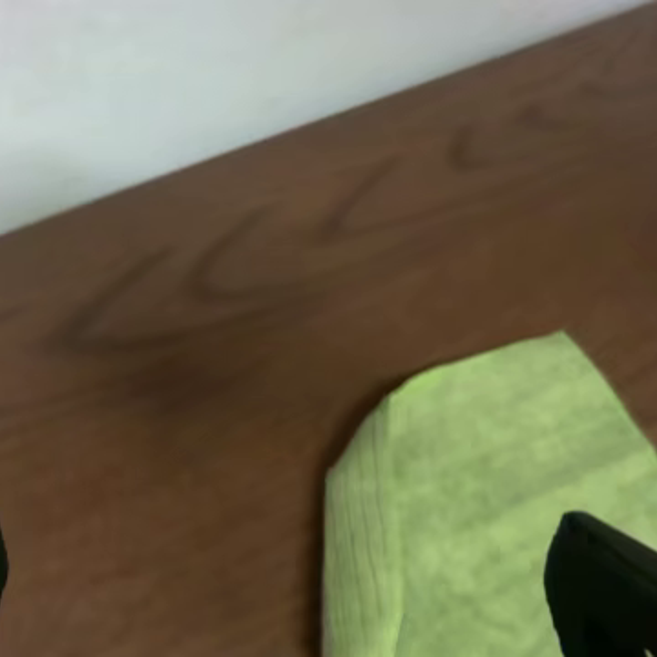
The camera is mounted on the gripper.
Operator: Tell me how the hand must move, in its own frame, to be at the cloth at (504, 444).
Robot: right 13.9 cm, down 14.4 cm, forward 21.6 cm
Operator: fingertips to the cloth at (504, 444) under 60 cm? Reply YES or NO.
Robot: YES
